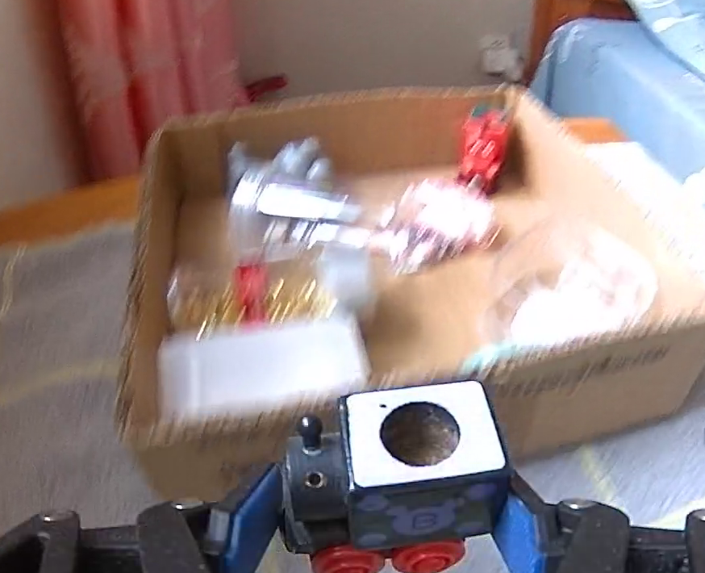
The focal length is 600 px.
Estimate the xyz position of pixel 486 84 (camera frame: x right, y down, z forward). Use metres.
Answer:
(0.342, -0.530, 1.481)

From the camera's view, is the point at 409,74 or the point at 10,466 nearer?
the point at 10,466

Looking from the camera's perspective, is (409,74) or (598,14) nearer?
(598,14)

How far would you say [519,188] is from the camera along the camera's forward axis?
41.7 centimetres

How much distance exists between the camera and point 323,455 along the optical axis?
0.123 m

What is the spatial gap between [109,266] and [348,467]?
0.987 ft

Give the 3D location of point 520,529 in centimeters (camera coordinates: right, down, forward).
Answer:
(3.2, 4.7, 10.6)

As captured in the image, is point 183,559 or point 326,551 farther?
point 326,551

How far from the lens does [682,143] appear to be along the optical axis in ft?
2.845

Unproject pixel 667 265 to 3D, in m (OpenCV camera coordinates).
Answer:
(0.154, -0.012, 0.268)

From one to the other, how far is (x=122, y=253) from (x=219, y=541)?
315mm

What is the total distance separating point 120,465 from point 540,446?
0.636 ft

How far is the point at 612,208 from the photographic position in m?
0.312

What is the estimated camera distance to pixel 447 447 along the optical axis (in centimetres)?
12.1

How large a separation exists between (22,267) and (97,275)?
0.221 ft

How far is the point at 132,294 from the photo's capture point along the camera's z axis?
0.241 m

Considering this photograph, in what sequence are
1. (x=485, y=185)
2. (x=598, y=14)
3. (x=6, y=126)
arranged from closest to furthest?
(x=485, y=185), (x=6, y=126), (x=598, y=14)

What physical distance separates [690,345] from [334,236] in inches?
7.62

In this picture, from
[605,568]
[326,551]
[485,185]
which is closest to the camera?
[605,568]

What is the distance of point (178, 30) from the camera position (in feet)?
2.203

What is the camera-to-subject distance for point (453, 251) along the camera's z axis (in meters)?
0.353

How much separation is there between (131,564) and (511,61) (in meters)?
1.518

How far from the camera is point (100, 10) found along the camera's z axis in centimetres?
55.6
